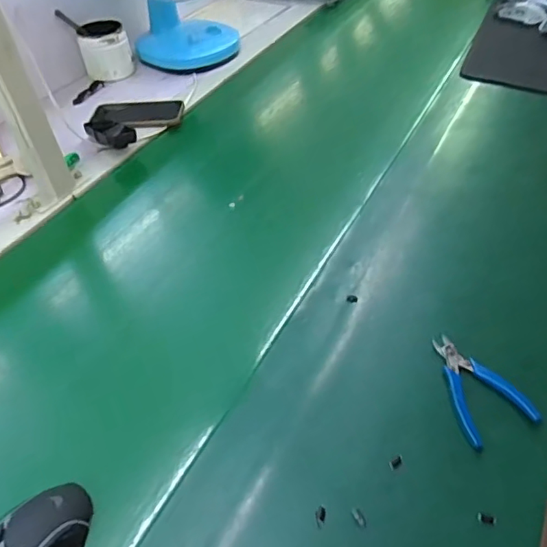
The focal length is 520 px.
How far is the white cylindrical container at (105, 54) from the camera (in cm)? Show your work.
Endpoints: (96, 20), (115, 81)
Real span ~ 12.7 cm
Span in the image = sqrt((115 - 96)**2 + (81 - 20)**2) = 64 px
Depth = focal length * real span / span in the image = 520 * 12.7 / 64 = 103.2 cm
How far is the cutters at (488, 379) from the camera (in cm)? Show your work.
Endpoints: (431, 341), (482, 449)
Real span ~ 12.3 cm
Span in the image = sqrt((482 - 431)**2 + (449 - 341)**2) = 119 px
Depth = focal length * real span / span in the image = 520 * 12.3 / 119 = 53.7 cm
